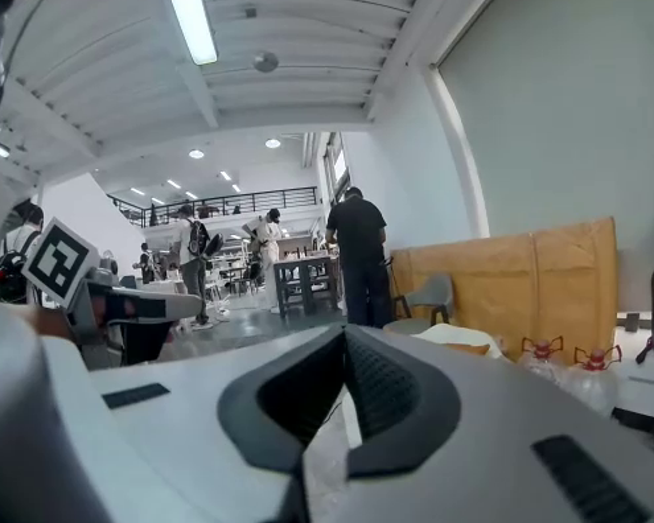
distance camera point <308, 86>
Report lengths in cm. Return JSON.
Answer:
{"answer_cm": 166.7}
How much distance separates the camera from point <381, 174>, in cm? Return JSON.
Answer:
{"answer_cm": 227.6}
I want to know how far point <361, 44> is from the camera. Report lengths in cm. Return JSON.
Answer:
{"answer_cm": 113.5}
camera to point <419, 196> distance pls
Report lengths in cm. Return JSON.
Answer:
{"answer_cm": 163.7}
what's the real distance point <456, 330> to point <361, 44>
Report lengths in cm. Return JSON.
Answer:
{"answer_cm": 236.0}
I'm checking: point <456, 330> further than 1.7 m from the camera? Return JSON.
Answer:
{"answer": false}
